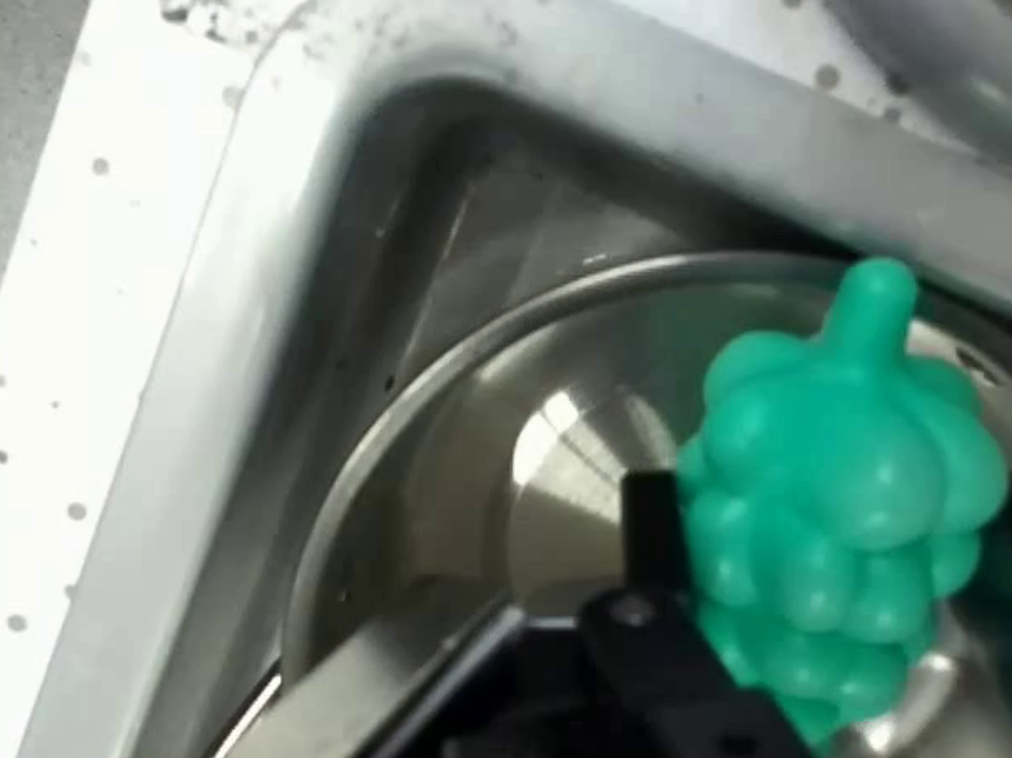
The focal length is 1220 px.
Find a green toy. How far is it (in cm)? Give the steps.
Pixel: (842, 475)
Edges: (695, 584), (983, 427)
Size in the image = sqrt((983 - 695)^2 + (584 - 427)^2) = 328 px
Actual size ≈ 3.8 cm
Depth = focal length * actual size / size in the image = 1220 * 3.8 / 328 = 14.1 cm
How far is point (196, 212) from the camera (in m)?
0.169
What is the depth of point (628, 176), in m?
0.164
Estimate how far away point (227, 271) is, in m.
0.164
